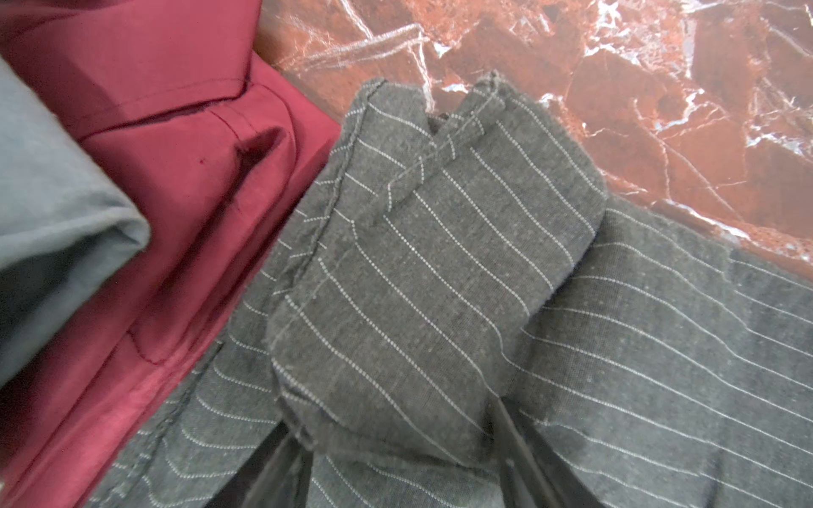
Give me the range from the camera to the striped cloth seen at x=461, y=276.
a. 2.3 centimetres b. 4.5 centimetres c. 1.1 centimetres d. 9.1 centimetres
d. 9.1 centimetres
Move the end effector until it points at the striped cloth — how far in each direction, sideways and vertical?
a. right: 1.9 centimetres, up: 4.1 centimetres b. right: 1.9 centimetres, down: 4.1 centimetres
a. right: 1.9 centimetres, up: 4.1 centimetres
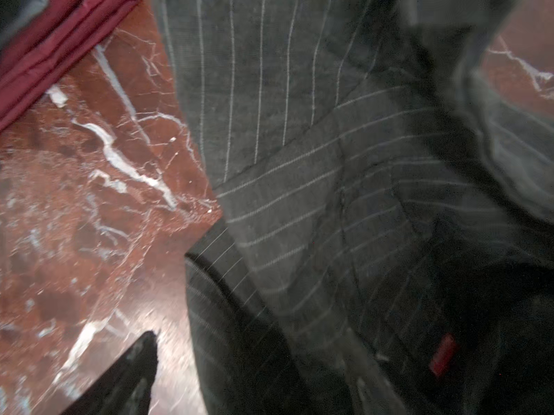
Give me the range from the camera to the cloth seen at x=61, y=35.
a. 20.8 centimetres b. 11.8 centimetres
a. 20.8 centimetres
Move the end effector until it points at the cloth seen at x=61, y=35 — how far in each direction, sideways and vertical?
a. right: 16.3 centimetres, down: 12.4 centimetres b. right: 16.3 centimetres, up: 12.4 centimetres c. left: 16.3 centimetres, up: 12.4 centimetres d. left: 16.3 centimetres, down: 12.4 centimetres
c. left: 16.3 centimetres, up: 12.4 centimetres
